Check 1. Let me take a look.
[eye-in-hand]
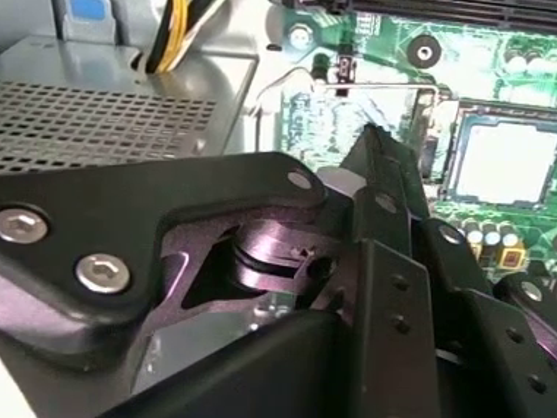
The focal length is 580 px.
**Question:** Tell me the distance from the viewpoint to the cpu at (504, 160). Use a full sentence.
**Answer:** The distance from the camera to the cpu at (504, 160) comes out to 21.2 cm.

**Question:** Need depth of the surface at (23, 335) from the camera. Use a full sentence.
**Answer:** Seen from the camera, the surface at (23, 335) lies at a depth of 7.3 cm.

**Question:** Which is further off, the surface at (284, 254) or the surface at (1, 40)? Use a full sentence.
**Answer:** Of the pair the surface at (284, 254) and the surface at (1, 40), the one farther out is the surface at (1, 40).

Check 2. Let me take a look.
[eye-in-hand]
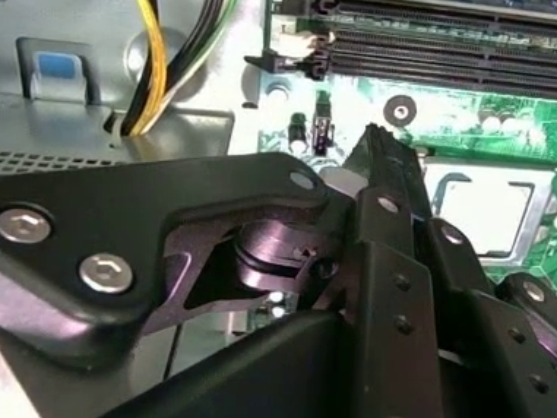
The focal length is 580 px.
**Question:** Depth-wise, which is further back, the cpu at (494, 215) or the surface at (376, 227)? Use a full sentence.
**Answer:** From the camera's viewpoint, the farther of the cpu at (494, 215) and the surface at (376, 227) is the cpu at (494, 215).

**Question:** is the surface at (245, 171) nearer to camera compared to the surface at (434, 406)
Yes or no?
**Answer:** no

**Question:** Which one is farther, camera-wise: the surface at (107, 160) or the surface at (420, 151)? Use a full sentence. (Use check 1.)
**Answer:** Between the surface at (107, 160) and the surface at (420, 151), the greater distance from the camera belongs to the surface at (420, 151).

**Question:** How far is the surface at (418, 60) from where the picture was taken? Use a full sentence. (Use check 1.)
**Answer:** The distance from the camera to the surface at (418, 60) is 20.0 cm.

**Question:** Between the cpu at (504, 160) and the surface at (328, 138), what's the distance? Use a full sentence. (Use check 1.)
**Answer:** The distance from the cpu at (504, 160) to the surface at (328, 138) is 6.8 cm.

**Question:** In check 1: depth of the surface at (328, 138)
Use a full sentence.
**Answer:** The distance between the lens and the surface at (328, 138) is 22.2 cm.

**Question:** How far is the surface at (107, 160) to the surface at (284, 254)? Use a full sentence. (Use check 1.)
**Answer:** distance from the surface at (107, 160) to the surface at (284, 254) is roughly 6.2 cm

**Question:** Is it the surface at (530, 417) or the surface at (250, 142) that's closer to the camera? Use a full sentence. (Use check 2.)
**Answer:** In the depth comparison of the surface at (530, 417) and the surface at (250, 142), the closer one is the surface at (530, 417).

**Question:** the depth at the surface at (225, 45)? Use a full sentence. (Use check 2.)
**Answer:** From the lens, the surface at (225, 45) is about 20.2 cm away.

